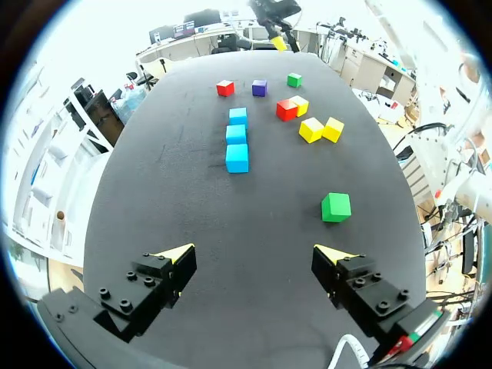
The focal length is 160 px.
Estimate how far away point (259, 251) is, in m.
0.191
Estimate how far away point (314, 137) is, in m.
0.258
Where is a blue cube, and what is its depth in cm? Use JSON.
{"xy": [236, 153], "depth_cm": 22.3}
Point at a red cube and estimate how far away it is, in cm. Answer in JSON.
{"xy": [286, 108], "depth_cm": 27.3}
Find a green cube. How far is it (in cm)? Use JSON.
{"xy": [335, 205], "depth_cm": 18.4}
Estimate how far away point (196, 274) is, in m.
0.177
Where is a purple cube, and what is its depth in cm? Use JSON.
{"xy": [260, 84], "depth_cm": 31.6}
